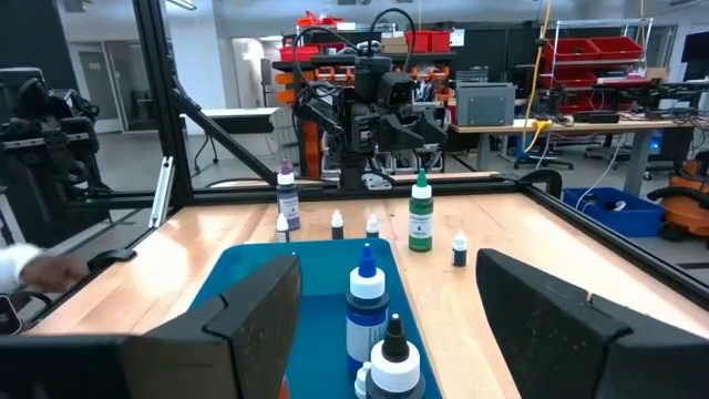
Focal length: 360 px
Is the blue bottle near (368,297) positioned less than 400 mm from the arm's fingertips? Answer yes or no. yes
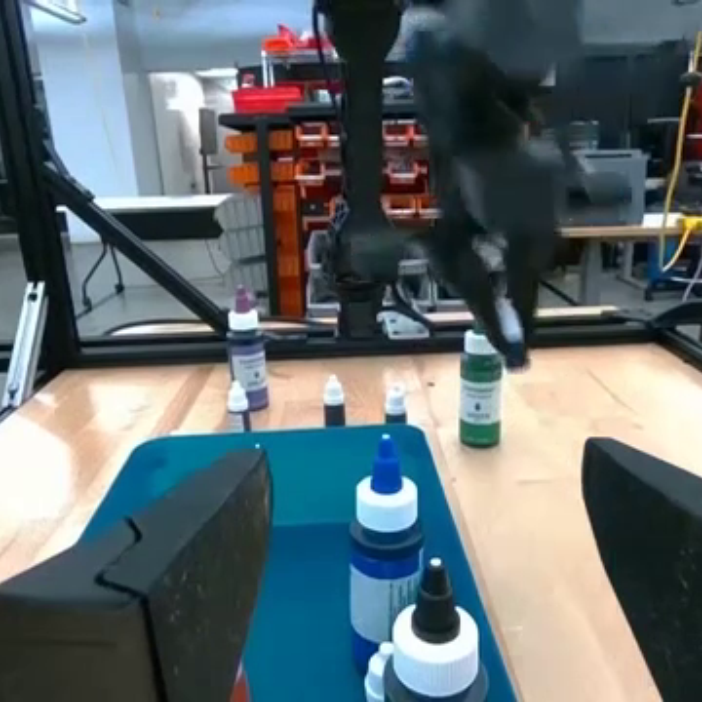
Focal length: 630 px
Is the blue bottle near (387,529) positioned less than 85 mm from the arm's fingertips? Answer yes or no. no
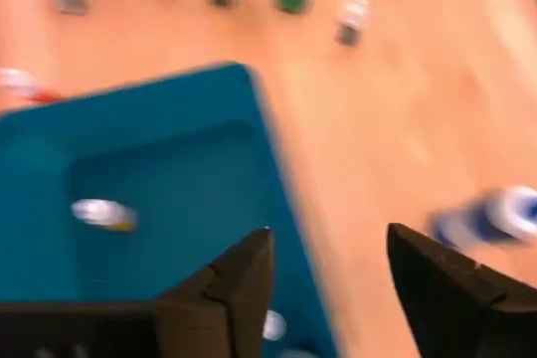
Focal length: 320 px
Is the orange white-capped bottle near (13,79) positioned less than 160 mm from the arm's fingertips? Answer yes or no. no
